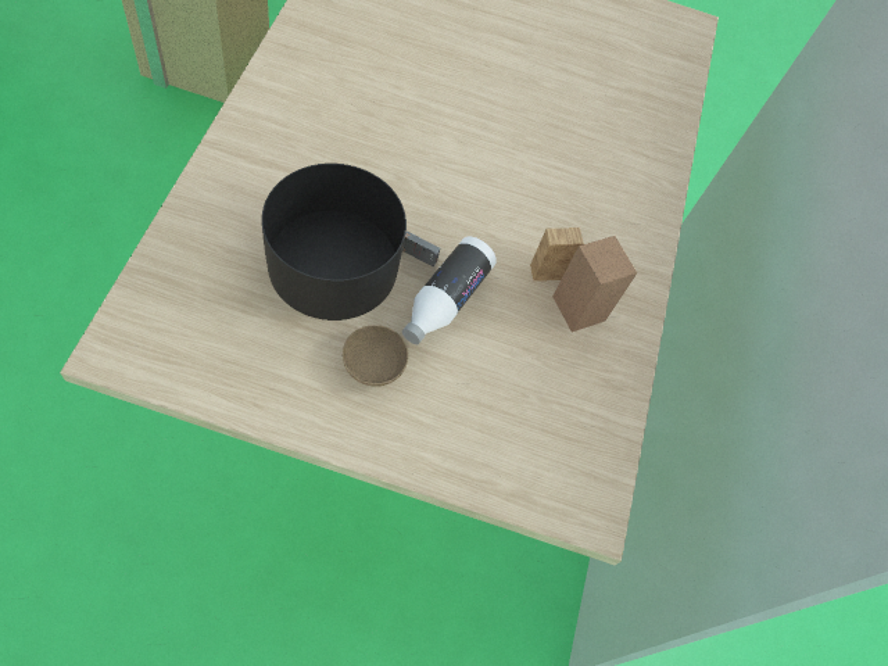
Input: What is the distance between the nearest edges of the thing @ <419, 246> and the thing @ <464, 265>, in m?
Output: 0.015 m
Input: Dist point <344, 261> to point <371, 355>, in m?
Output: 0.159 m
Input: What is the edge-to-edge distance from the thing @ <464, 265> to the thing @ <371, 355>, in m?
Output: 0.006 m
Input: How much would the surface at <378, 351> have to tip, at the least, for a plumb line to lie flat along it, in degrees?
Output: 90 degrees
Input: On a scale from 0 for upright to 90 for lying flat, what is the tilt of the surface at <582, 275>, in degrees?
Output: 0 degrees
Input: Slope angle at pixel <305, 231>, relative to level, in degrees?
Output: 0 degrees
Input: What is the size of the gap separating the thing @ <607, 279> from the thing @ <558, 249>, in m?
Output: 0.020 m
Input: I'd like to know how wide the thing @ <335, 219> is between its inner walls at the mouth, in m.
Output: 0.191 m
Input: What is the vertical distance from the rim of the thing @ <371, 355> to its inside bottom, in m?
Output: 0.023 m
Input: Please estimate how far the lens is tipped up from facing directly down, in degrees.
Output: 29 degrees
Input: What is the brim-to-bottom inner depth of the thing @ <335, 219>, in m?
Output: 0.106 m
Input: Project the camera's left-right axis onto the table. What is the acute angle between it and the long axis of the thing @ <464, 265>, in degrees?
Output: 57 degrees
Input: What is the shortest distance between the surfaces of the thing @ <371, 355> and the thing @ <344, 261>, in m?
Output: 0.031 m
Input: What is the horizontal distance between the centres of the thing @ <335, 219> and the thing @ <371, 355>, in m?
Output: 0.172 m
